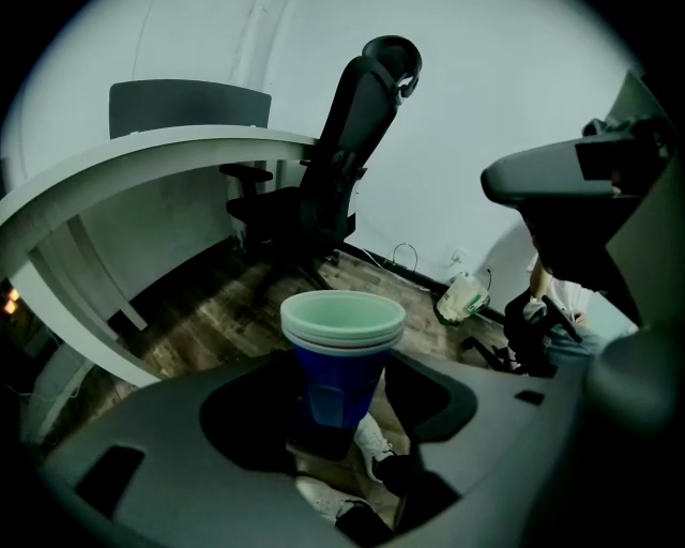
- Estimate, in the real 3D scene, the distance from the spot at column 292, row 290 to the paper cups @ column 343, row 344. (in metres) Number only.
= 0.915
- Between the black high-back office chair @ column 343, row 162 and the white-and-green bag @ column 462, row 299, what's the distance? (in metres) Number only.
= 1.006
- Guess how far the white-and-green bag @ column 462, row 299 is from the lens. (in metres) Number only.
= 0.869
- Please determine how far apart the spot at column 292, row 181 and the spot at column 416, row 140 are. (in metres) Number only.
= 0.860
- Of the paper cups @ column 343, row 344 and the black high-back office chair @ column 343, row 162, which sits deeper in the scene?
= black high-back office chair
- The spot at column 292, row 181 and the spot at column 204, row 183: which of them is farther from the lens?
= spot at column 292, row 181
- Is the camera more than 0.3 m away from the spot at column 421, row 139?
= Yes.
